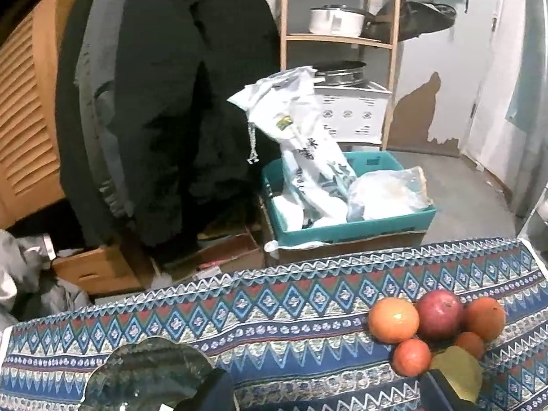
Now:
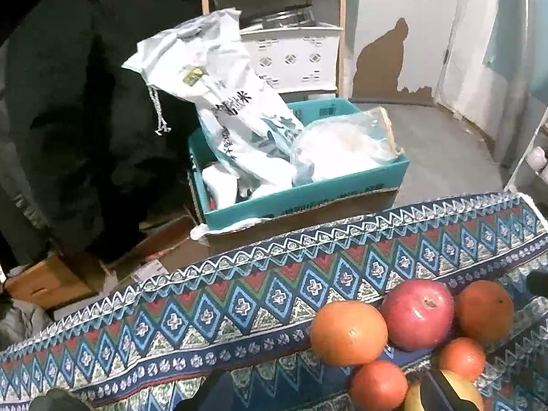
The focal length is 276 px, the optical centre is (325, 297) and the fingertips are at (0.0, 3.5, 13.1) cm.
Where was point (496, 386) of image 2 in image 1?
[493, 373]
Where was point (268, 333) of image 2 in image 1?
[336, 318]
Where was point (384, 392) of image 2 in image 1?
[416, 360]
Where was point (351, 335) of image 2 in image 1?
[396, 318]
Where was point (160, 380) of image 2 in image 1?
[256, 339]
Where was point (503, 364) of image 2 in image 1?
[498, 359]
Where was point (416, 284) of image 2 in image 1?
[439, 292]
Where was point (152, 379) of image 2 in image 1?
[249, 338]
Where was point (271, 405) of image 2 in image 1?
[337, 365]
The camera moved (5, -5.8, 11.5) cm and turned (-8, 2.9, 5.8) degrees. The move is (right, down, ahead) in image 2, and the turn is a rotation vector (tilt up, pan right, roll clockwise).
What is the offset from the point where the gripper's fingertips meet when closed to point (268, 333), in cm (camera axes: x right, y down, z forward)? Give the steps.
Same point in image 1: (336, 318)
Lens distortion: small
With the camera's turn undone = (336, 318) rotated by (8, -2.9, -5.8) degrees = (322, 279)
Disparity in x = 322 - 268 = 54 px
Pixels from centre = 322 - 325 = -3 px
Depth = (focal length * move right - pixels from centre * move ahead) / disparity = (276 * 5 - (-3) * 11.5) / 54 = (1380 - (-34.5)) / 54 = 1414.5 / 54 = 26.2 cm
Right of the camera ≈ -5.4 cm
Down from the camera ≈ 3.6 cm
Offset = (right, down, depth) - fingertips = (-5.4, 3.6, 26.2) - (0.0, 3.5, 13.1) = (-5.4, 0.1, 13.1) cm
Between the fingers? no
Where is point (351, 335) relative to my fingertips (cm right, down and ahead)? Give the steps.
Same point in image 1: (396, 318)
Lens distortion: small
With the camera's turn undone = (396, 318) rotated by (8, -2.9, -5.8) degrees = (381, 273)
Disparity in y = 273 - 335 = -62 px
Pixels from centre = 273 - 297 = -24 px
Depth = (focal length * move down - pixels from centre * move ahead) / disparity = (276 * (-5.8) - (-24) * 11.5) / (-62) = (-1600.8 - (-276)) / (-62) = -1324.8 / (-62) = 21.4 cm
Right of the camera = (x - centre x) * depth / focal length = (351 - 325) * 21.4 / 276 = 2.0 cm
Down from the camera = (y - centre y) * depth / focal length = (335 - 297) * 21.4 / 276 = 2.9 cm
Offset = (right, down, depth) - fingertips = (2.0, 2.9, 21.4) - (0.0, 3.5, 13.1) = (2.0, -0.6, 8.3) cm
Between the fingers? no
